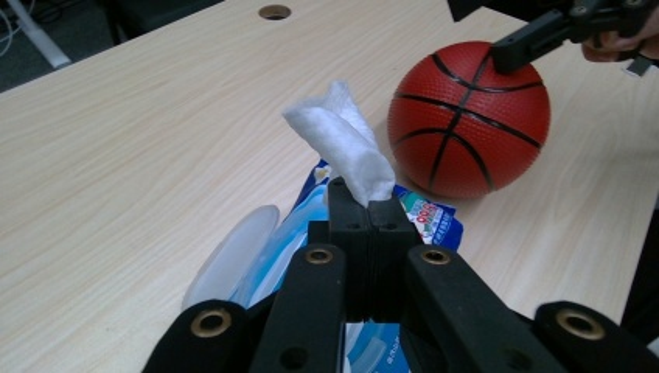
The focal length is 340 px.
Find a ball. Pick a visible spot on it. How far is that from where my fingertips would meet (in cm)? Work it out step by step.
Where the fingertips would meet: pixel (358, 209), depth ~ 11.4 cm
Ball: pixel (468, 120), depth ~ 23.5 cm
Forward = object depth - fingertip depth = 23.5 - 11.4 = 12.1 cm
Right of the fingertips ~ 8.7 cm
Down from the fingertips ~ -5.4 cm
Straight-line distance = sqrt(forward**2 + right**2 + down**2) = sqrt(12.1**2 + 8.7**2 + (-5.4)**2) = 15.9 cm
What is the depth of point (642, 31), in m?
0.22
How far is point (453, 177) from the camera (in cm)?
25.8
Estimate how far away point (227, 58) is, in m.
0.43
